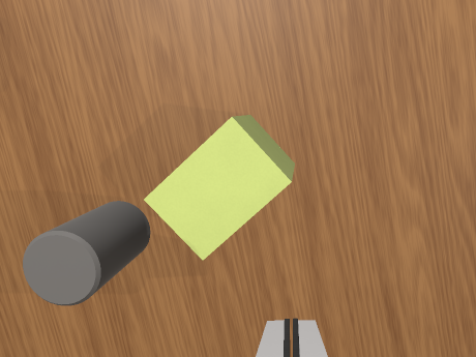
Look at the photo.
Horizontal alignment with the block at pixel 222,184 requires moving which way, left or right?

Left, judging by the image.

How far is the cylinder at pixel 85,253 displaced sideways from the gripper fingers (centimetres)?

That's 7.9 cm left.

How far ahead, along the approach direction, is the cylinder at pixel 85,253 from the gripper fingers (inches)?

0.6 in or so.

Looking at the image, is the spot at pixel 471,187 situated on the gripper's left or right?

Right for the spot at pixel 471,187.

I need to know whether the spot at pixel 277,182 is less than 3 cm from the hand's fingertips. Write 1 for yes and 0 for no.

0

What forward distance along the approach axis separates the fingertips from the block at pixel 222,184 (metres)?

0.015 m forward.

